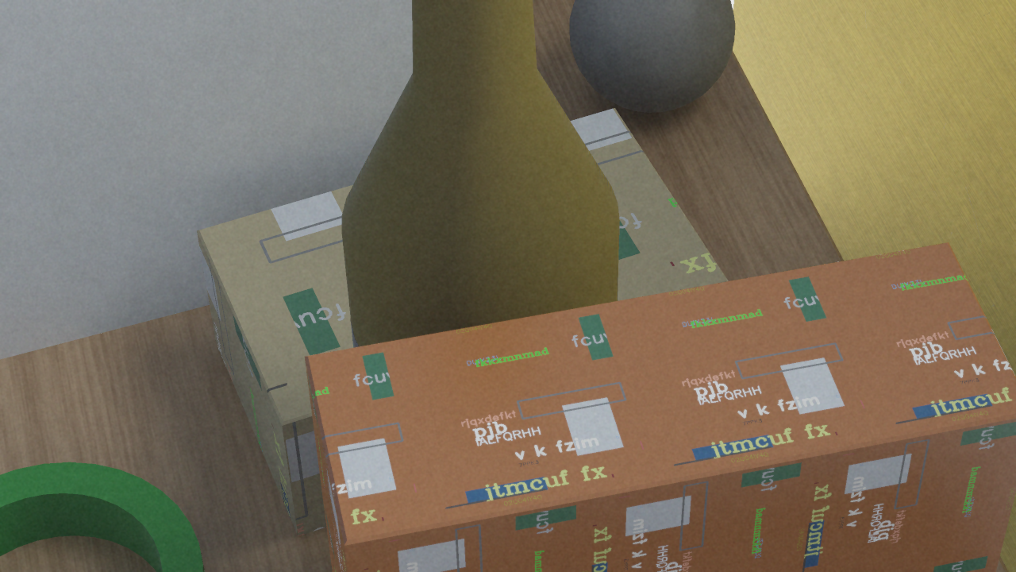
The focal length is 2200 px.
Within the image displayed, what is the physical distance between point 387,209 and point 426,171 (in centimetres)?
1.9

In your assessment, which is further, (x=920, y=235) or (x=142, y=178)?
(x=920, y=235)

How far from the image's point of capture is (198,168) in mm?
783

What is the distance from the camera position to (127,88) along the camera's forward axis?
747 mm

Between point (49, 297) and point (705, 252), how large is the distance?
0.239 meters

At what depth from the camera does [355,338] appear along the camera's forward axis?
619 mm

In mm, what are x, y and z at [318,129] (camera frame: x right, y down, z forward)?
(-68, -56, 789)

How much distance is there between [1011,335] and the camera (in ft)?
4.053

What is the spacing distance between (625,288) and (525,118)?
0.202m

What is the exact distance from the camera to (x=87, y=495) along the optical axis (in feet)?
2.437

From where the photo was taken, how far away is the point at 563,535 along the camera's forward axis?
1.690ft

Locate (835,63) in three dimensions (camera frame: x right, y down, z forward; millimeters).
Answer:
(212, -144, 1425)

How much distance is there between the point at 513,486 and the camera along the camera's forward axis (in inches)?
20.04

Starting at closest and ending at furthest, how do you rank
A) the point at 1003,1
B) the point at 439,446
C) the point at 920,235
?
the point at 439,446, the point at 1003,1, the point at 920,235

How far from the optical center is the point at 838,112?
143.9 cm

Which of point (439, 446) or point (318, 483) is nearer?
point (439, 446)

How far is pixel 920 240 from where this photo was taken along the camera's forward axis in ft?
4.406

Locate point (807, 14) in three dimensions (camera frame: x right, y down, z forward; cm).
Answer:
(19.8, -18.0, 145.8)

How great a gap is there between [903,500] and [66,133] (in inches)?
13.55

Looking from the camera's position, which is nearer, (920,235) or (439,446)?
(439,446)

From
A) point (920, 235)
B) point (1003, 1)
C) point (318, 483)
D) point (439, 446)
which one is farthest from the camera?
point (920, 235)

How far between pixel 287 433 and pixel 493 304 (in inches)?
6.51

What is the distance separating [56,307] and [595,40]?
0.232 m
